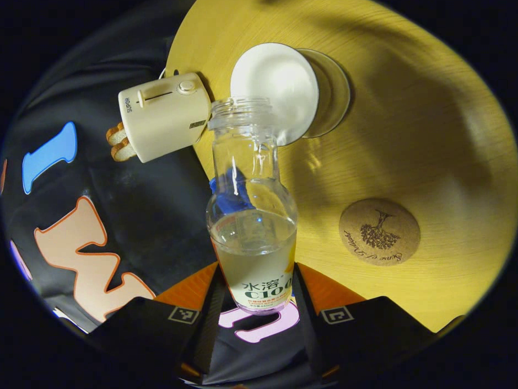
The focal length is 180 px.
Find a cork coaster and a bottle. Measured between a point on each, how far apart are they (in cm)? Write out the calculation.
Cork coaster: at (378, 228), depth ≈ 14.5 cm
Bottle: at (251, 208), depth ≈ 9.3 cm
Gap in the image plane ≈ 12.7 cm
Depth gap = 14.5 − 9.3 = 5.2 cm
Distance = √(gap in the image plane² + depth gap²) = √(12.7² + 5.2²) = 13.7 cm
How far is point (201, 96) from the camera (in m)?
0.235
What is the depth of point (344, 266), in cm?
22.0
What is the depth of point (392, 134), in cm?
10.1
